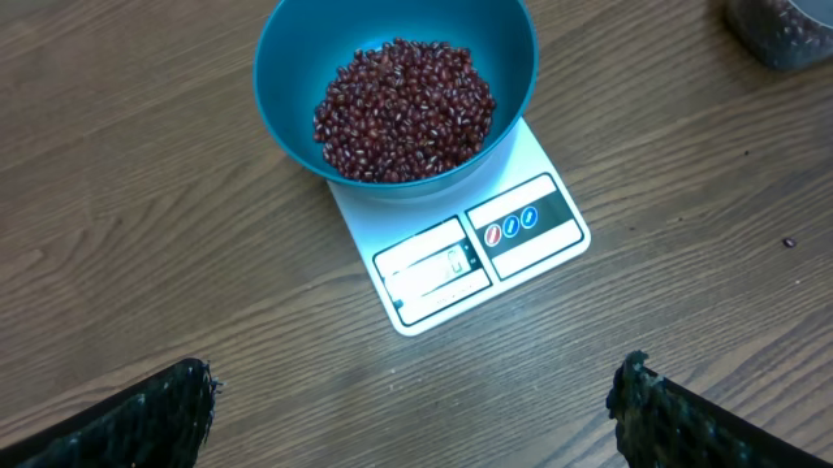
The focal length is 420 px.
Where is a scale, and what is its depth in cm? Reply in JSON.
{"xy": [458, 242], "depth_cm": 29.7}
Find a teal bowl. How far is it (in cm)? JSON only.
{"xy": [316, 30], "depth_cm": 28.7}
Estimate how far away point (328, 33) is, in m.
0.295
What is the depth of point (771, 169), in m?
0.313
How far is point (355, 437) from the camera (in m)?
0.286
